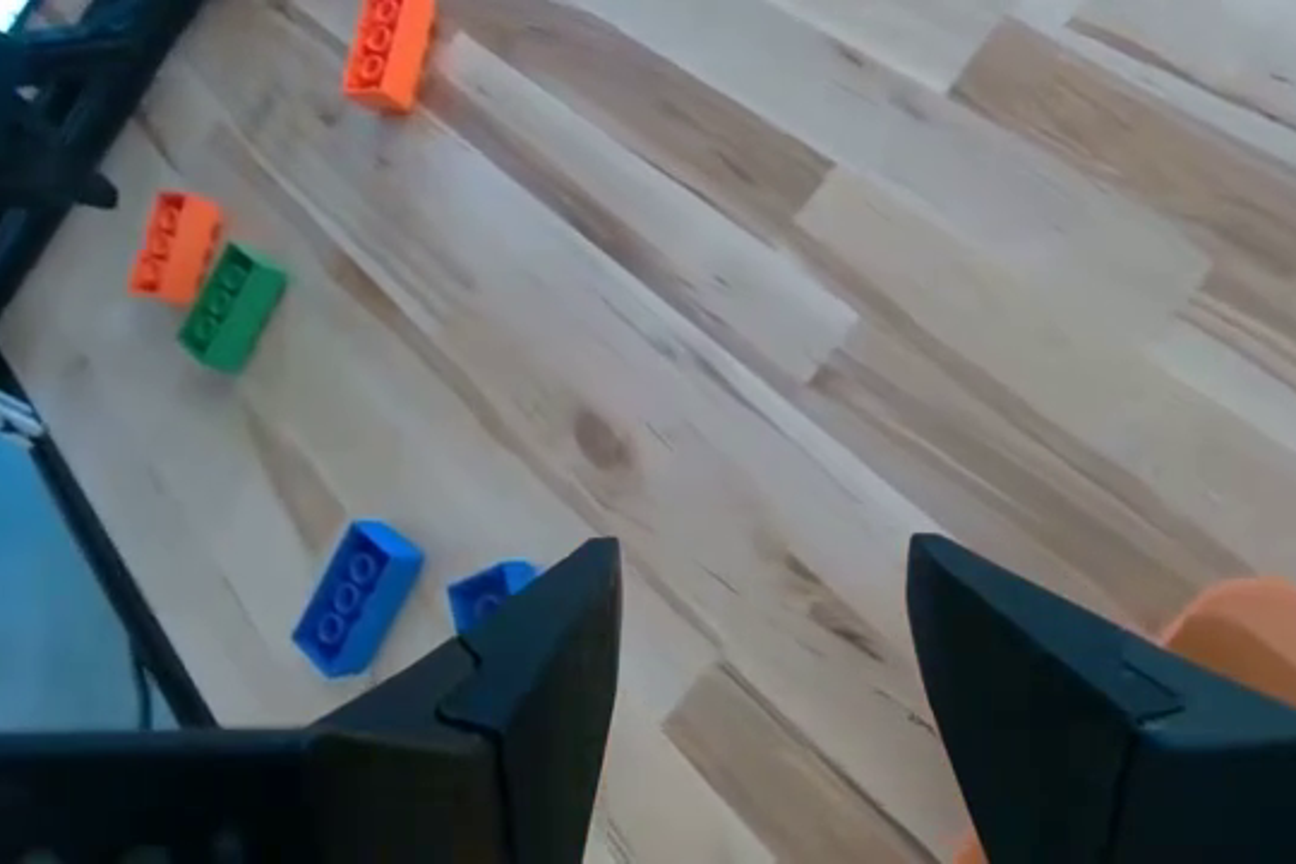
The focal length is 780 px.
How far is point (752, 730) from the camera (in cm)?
29.3
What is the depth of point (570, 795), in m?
0.080
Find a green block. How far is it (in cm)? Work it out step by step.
Position in the image: (243, 286)
Edges: (203, 364), (259, 257)
Span in pixels = sqrt((259 - 203)^2 + (364 - 257)^2) = 121 px
Actual span ≈ 6.6 cm
Distance = focal length * actual span / span in pixels = 780 * 6.6 / 121 = 42.5 cm
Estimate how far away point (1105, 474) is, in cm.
26.3
